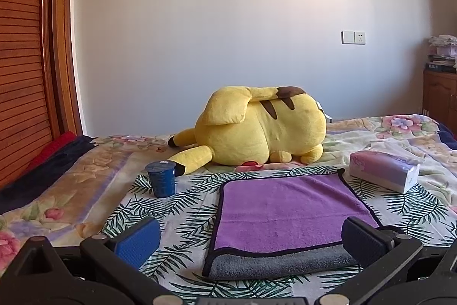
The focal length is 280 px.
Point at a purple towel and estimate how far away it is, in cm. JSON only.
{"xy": [288, 214], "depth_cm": 50.6}
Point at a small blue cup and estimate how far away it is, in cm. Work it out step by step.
Pixel: (160, 179)
Edges: (160, 161), (160, 198)
Size in the image = 198 − 161 = 37 px
True size ≈ 8.1 cm
Distance = focal length × true size ÷ size in the image = 280 × 8.1 ÷ 37 = 61.3 cm
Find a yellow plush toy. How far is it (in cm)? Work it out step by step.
Pixel: (262, 130)
Edges: (245, 86), (251, 163)
Size in the image = √((251 − 245)² + (163 − 86)²) = 77 px
True size ≈ 22.3 cm
Distance = focal length × true size ÷ size in the image = 280 × 22.3 ÷ 77 = 81.1 cm
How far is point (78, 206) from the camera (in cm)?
54.8
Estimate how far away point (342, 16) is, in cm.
165.2
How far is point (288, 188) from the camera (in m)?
0.607
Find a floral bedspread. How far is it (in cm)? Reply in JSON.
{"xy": [61, 194], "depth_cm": 56.7}
